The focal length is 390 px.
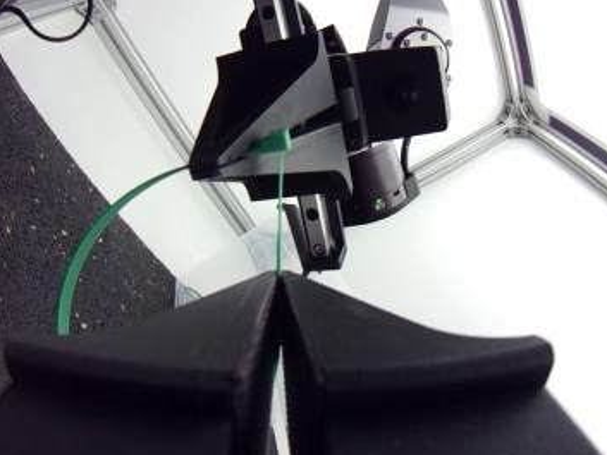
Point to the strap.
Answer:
(102, 225)

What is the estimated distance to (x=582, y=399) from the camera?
449 mm

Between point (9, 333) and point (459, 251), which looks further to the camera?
point (459, 251)

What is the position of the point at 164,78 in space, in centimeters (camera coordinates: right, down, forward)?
(-27.0, -28.5, 68.3)

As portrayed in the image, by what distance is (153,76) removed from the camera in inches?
26.30

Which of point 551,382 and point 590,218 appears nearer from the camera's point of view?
point 551,382

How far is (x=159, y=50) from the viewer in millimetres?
647

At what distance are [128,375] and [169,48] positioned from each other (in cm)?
74.2

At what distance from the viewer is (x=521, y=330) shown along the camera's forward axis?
0.586 meters

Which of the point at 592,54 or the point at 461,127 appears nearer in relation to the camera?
the point at 592,54

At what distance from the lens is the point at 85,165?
0.395m

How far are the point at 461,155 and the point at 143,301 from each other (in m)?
0.814

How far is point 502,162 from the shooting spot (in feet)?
2.845

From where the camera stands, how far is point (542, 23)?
63.8 centimetres

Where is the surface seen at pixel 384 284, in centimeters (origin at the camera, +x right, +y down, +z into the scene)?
(16.6, 11.9, 79.3)

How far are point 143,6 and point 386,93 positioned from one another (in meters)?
0.608

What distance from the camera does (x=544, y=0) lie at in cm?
59.0

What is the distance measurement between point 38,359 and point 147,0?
737 mm
